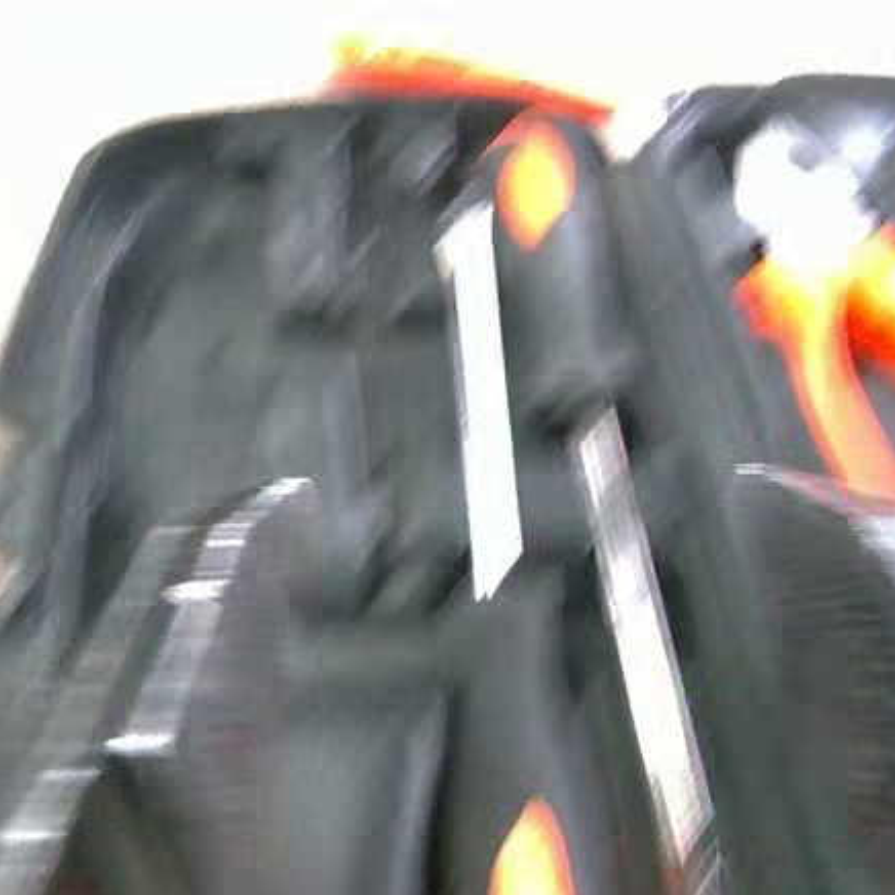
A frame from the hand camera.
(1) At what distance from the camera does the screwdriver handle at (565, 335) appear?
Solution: 0.173 m.
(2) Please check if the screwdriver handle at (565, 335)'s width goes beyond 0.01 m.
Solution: yep
